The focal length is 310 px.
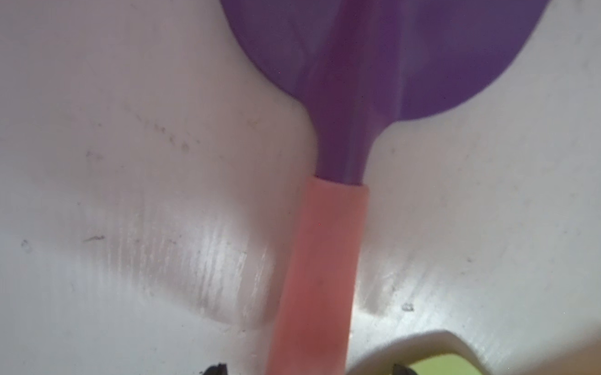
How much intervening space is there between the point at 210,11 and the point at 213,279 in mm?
72

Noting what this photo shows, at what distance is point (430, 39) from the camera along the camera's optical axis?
0.073 metres

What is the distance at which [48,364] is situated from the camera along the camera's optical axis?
0.114 m

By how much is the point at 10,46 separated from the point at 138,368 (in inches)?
4.09

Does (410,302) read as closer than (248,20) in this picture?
No

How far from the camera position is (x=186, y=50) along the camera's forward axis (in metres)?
0.079

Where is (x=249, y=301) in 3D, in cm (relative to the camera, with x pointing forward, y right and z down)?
(10.4, -1.8, 3.7)

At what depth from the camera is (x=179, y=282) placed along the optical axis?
0.333ft

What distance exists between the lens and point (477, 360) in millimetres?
112

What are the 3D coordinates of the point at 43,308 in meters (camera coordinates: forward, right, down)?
(0.105, -0.089, 0.040)

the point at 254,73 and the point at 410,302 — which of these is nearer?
the point at 254,73

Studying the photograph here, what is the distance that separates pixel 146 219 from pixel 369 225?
0.068 metres

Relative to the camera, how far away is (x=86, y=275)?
101 mm

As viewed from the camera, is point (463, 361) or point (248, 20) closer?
point (248, 20)

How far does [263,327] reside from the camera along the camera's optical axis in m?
0.108

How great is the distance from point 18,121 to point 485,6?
12.0 centimetres

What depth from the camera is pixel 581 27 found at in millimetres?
76

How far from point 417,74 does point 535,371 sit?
0.119 m

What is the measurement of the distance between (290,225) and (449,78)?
5.7cm

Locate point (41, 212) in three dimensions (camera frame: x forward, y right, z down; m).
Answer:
(0.094, -0.078, 0.007)

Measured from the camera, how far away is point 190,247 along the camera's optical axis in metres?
0.097
